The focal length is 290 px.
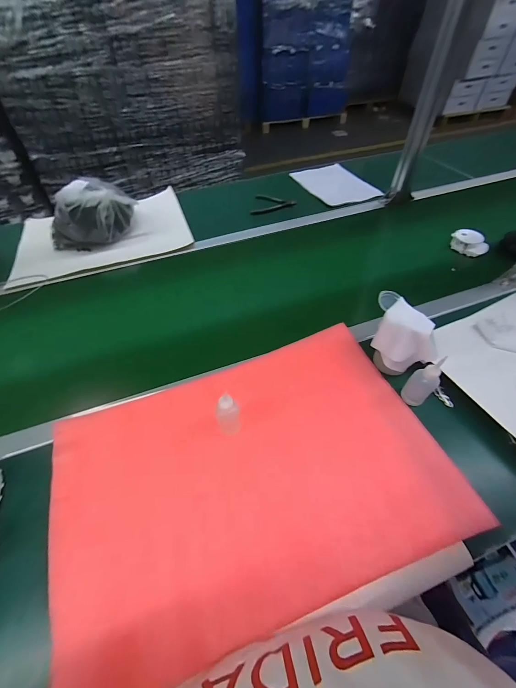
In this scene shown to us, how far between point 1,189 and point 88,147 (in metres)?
0.578

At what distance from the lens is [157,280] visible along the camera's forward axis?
961mm

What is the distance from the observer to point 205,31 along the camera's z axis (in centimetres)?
141.5

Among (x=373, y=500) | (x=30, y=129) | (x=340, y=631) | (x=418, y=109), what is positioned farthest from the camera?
(x=30, y=129)

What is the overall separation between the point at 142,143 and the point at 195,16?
632 millimetres

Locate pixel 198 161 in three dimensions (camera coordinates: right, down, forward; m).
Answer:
(-0.382, -1.167, 1.832)

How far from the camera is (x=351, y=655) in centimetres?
22.4

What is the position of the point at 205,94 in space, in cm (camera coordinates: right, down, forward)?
(-29.2, -140.5, 161.1)

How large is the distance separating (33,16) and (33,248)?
1274 mm

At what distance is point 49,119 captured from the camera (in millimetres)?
1498

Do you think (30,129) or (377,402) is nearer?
(377,402)

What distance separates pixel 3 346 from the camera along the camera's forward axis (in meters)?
0.867

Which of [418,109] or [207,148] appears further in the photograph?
[207,148]

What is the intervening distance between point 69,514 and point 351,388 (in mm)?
453

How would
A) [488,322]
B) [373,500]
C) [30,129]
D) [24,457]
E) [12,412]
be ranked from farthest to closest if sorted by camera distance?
[30,129] > [12,412] > [488,322] > [24,457] > [373,500]

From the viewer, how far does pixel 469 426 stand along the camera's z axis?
455mm

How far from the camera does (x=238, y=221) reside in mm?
888

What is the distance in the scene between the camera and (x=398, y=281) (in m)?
0.778

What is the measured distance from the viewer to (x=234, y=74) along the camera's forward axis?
5.217 ft

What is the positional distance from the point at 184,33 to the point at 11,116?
99.1cm

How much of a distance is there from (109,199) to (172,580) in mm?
832

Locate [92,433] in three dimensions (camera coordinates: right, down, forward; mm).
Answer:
(-258, 139, 447)

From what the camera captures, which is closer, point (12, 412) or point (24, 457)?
point (24, 457)
